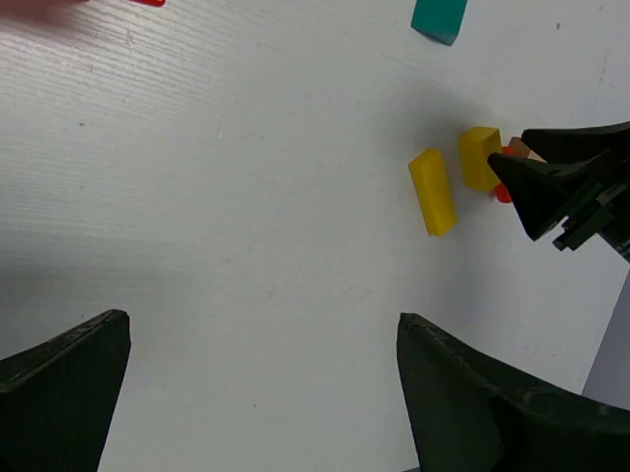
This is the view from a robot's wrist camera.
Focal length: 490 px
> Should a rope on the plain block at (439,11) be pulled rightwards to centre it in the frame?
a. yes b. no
b.
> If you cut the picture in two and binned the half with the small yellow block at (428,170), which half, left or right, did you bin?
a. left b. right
b.
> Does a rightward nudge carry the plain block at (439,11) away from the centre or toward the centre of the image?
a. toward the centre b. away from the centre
b.
